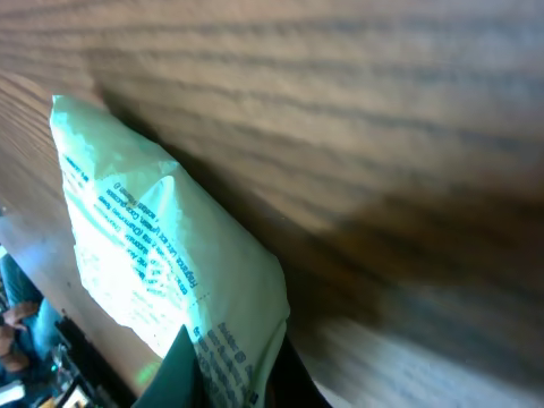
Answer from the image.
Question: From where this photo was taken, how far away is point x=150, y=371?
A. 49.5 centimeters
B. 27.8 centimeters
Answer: B

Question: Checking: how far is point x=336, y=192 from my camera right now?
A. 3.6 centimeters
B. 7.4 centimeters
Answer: B

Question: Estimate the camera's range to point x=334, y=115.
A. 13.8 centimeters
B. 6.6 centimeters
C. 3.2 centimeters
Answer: B

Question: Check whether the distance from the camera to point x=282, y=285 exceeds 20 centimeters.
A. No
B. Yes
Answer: A

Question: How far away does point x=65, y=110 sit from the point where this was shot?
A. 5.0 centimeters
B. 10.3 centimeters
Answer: B

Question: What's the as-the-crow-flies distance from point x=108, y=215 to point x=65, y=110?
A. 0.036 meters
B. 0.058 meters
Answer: A

